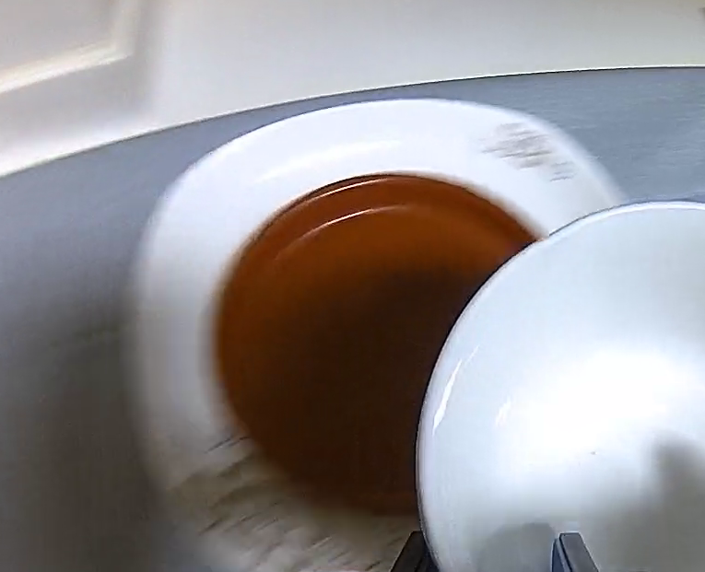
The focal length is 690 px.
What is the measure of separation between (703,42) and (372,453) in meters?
0.334

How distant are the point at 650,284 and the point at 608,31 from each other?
298mm

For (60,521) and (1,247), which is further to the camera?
(1,247)

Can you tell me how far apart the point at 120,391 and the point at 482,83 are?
0.234 metres

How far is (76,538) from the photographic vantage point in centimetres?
26.1

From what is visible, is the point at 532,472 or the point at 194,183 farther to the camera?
the point at 194,183

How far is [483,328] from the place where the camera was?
0.441 feet

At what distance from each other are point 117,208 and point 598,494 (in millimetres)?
261

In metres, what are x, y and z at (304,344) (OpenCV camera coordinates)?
(-0.019, 0.023, 0.276)

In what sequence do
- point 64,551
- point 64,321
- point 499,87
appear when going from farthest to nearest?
point 499,87 → point 64,321 → point 64,551

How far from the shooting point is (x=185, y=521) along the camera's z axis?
263 mm

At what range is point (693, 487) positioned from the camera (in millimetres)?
147

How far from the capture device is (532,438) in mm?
145

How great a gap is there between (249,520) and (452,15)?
0.305 meters

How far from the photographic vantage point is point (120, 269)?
309 mm

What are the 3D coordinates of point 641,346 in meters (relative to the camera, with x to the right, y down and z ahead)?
(0.067, 0.013, 0.149)

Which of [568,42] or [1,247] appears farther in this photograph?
[568,42]

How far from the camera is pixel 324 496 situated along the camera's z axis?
0.244 metres

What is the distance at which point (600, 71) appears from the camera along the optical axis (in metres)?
0.356

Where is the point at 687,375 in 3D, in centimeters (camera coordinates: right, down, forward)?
(7.9, 2.0, 14.9)

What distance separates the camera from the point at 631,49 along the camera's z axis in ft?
1.233

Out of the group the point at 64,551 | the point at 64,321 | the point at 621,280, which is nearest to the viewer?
the point at 621,280

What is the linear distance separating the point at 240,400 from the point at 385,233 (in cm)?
9.5
